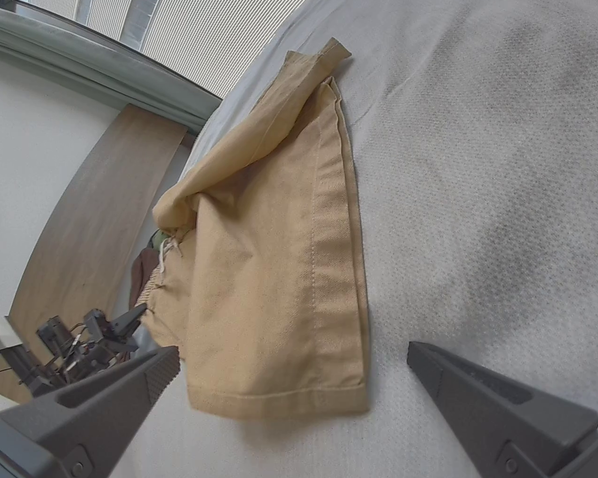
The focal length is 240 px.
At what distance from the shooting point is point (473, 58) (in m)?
0.087

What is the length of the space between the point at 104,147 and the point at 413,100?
136.5cm

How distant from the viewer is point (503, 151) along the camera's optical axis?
2.82 inches

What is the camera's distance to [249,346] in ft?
0.399

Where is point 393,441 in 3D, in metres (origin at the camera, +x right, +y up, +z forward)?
(0.035, -0.074, 0.071)

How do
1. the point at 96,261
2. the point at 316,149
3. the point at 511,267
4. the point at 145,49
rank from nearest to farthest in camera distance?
the point at 511,267, the point at 316,149, the point at 96,261, the point at 145,49

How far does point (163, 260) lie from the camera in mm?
386

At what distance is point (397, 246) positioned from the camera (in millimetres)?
101

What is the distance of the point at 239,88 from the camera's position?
756 millimetres

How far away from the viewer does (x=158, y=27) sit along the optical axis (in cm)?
84.0

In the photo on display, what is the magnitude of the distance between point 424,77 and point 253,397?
0.189m

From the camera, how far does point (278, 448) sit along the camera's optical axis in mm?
110

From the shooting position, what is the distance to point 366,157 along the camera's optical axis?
0.133 metres

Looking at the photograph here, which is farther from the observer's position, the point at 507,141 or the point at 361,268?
the point at 361,268

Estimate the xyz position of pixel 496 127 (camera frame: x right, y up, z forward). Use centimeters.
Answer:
(7.9, 4.3, 7.5)

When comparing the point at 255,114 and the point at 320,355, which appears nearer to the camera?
the point at 320,355

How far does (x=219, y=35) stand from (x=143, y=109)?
60.1cm

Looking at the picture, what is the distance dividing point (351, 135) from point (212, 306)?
0.503 feet

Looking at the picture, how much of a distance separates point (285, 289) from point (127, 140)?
135.9cm

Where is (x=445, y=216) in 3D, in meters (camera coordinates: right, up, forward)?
(0.057, 0.008, 0.087)

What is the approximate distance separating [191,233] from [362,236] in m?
0.306

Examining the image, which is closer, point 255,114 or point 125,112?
point 255,114

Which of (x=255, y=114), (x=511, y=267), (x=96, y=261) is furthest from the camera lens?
(x=96, y=261)
